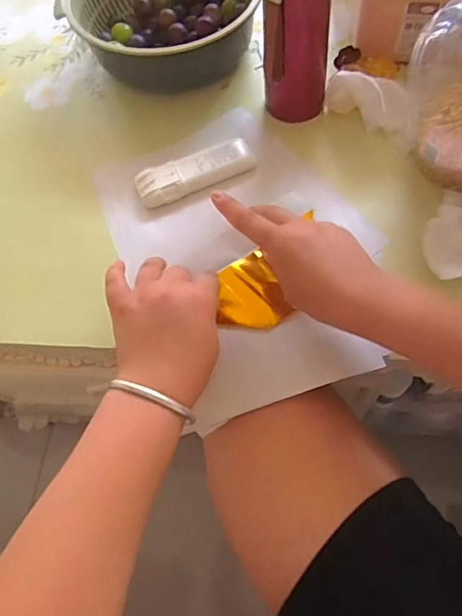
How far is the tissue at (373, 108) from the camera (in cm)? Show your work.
Endpoints: (327, 82), (412, 121)
Physical size ≈ 10.1 cm
Apparent size = sqrt((412 - 327)^2 + (121 - 82)^2) = 94 px
Focal length ≈ 490 px
Depth = focal length * physical size / apparent size = 490 * 10.1 / 94 = 52.6 cm
